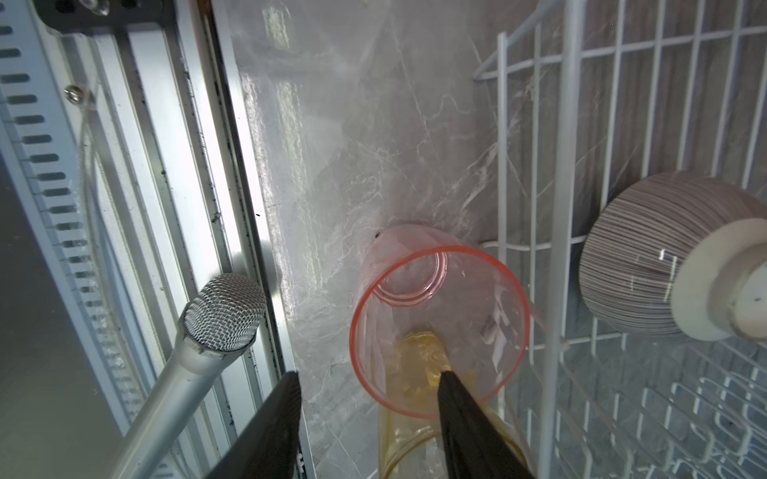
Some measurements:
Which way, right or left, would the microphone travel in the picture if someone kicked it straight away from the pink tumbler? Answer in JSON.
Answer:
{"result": "left"}
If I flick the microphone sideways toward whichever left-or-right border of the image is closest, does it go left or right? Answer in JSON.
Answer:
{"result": "left"}
